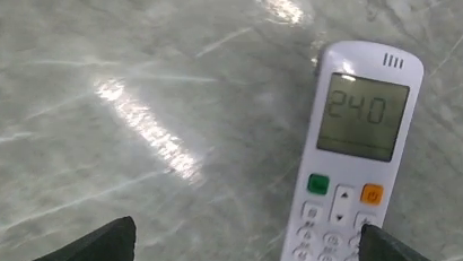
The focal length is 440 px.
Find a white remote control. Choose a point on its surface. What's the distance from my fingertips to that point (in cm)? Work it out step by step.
Where the fingertips would meet: at (246, 231), depth: about 14.9 cm
White remote control: at (369, 80), depth: about 19.8 cm
Forward = object depth - fingertip depth = 19.8 - 14.9 = 4.9 cm
Right of the fingertips: about 5.3 cm
Down from the fingertips: about -6.2 cm
Total distance = sqrt(forward^2 + right^2 + down^2) = sqrt(4.9^2 + 5.3^2 + (-6.2)^2) = 9.5 cm
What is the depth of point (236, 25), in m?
0.21
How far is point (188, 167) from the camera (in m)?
0.23
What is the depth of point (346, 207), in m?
0.21
